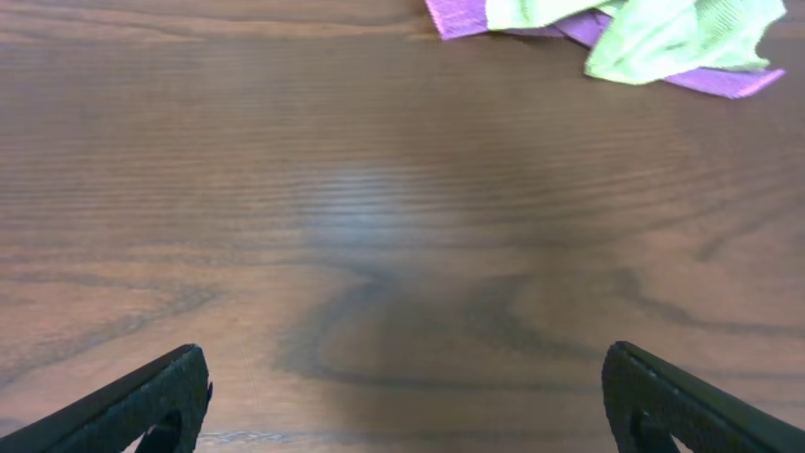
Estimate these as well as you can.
Question: Approach-axis distance from fingertips to the purple cloth at pixel column 731, row 83, please. Use a full sentence.
Answer: Ignoring sideways offset, the purple cloth at pixel column 731, row 83 is ahead of the fingertips along the gripper's pointing direction by 0.228 meters.

Question: Sideways distance, fingertips to the purple cloth at pixel column 731, row 83? Use a full sentence.
Answer: Laterally, the purple cloth at pixel column 731, row 83 lies away from the gripper tips by 0.231 meters to the right.

Question: Give the vertical distance between the gripper's pointing direction and the purple cloth at pixel column 731, row 83 in the hand-mounted camera view. Use a full sentence.
Answer: The up/down offset of the purple cloth at pixel column 731, row 83 from the tool axis, in the end effector's frame, is 0.044 meters up.

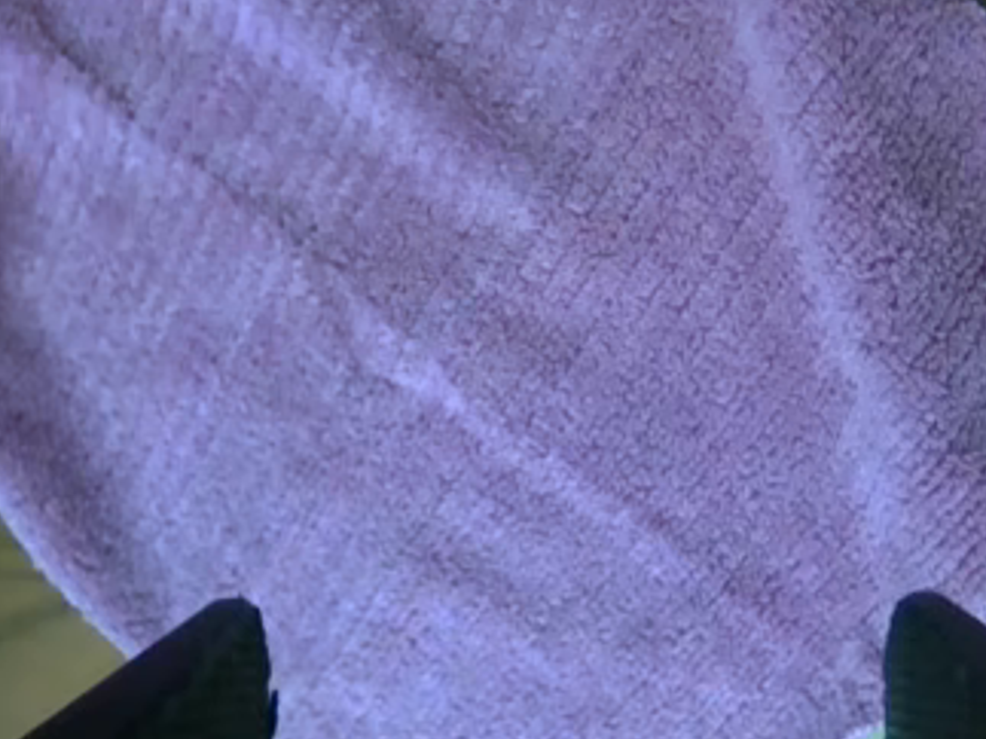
Question: Approach-axis distance from fingertips to the purple cloth at pixel column 535, row 248, please. Use a full sentence.
Answer: Ignoring sideways offset, the purple cloth at pixel column 535, row 248 is ahead of the fingertips along the gripper's pointing direction by 0.151 meters.

Question: Sideways distance, fingertips to the purple cloth at pixel column 535, row 248? Use a full sentence.
Answer: Laterally, the purple cloth at pixel column 535, row 248 lies away from the gripper tips by 0.008 meters to the left.

